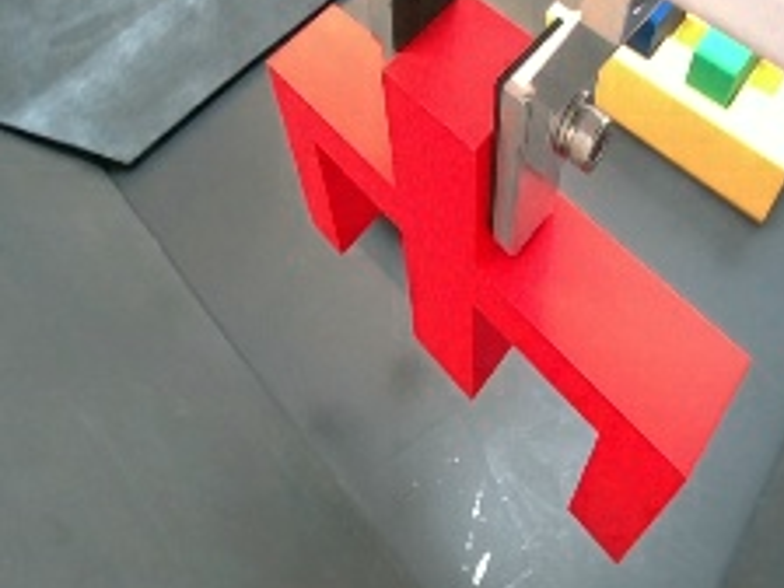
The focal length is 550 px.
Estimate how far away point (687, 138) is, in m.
0.468
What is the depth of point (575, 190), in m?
0.487
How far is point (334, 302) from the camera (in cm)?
45.0
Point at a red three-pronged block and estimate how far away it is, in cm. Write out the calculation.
Location: (407, 138)
Edges: (322, 18), (702, 448)
Apparent size = sqrt((702 - 322)**2 + (448 - 18)**2) = 574 px
True size ~ 15.5 cm
Depth = focal length * true size / apparent size = 550 * 15.5 / 574 = 14.9 cm
